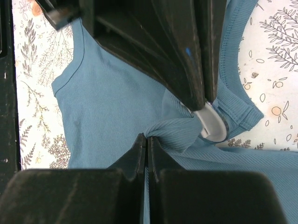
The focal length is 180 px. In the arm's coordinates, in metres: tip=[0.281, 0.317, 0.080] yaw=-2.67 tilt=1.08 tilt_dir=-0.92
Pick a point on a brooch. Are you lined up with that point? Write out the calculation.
Brooch: at (212, 123)
Spot straight below the gripper: (166, 140)
Gap right in the picture ≈ 0.050 m
Gap up in the picture ≈ 0.008 m
Picture right, in the arm's axes = (cos(yaw), sin(yaw)) = (cos(-2.67), sin(-2.67)) = (-0.891, -0.454)
Picture up, in the arm's axes = (-sin(yaw), cos(yaw)) = (0.454, -0.891)
Move = gap right × picture right + gap up × picture up = 0.050 × (-0.891, -0.454) + 0.008 × (0.454, -0.891) = (-0.041, -0.030) m
Goal = tip + move = (0.281, 0.317) + (-0.041, -0.030) = (0.240, 0.287) m
Length of the move = √((-0.041)² + (-0.030)²) = 0.051 m
Lined up (within 0.02 m)? 0.051 ≥ 0.02, so no
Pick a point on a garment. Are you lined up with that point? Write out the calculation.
Garment: at (112, 103)
Spot straight below the gripper: (166, 140)
Gap right in the picture ≈ -0.068 m
Gap up in the picture ≈ 0.047 m
Picture right, in the arm's axes = (cos(yaw), sin(yaw)) = (cos(-2.67), sin(-2.67)) = (-0.891, -0.454)
Picture up, in the arm's axes = (-sin(yaw), cos(yaw)) = (0.454, -0.891)
Move = gap right × picture right + gap up × picture up = -0.068 × (-0.891, -0.454) + 0.047 × (0.454, -0.891) = (0.082, -0.011) m
Goal = tip + move = (0.281, 0.317) + (0.082, -0.011) = (0.363, 0.306) m
Length of the move = √(0.082² + (-0.011)²) = 0.083 m
Lined up (within 0.02 m)? 0.083 ≥ 0.02, so no
